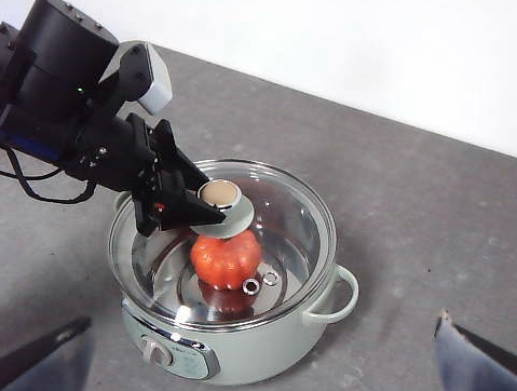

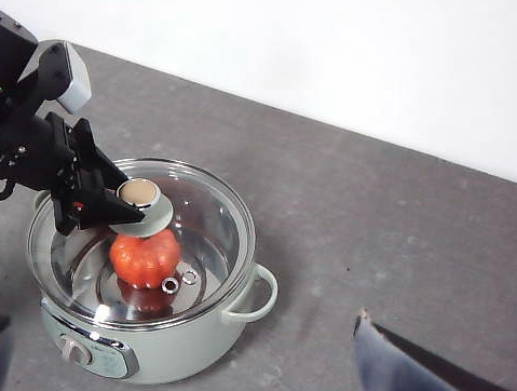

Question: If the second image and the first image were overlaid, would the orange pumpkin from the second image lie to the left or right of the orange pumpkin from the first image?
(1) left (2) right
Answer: 1

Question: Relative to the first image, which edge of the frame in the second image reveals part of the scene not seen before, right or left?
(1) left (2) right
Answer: 2

